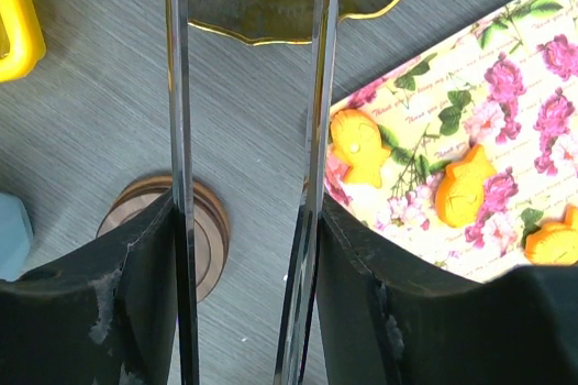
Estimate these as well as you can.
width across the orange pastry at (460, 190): 3.1cm
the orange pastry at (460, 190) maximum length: 6.2cm
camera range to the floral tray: 32.2cm
